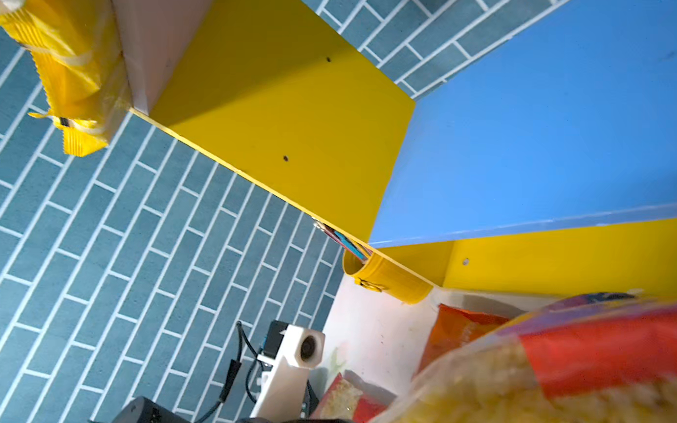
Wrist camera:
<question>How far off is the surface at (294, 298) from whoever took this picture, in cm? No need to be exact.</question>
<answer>75cm</answer>
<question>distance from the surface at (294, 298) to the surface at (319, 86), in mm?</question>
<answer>485mm</answer>
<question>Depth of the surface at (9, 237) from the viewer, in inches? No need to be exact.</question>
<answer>22in</answer>
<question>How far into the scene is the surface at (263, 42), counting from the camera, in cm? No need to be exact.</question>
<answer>38cm</answer>
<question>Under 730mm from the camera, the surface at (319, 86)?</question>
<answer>yes</answer>
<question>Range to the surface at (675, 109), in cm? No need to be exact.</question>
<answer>18cm</answer>
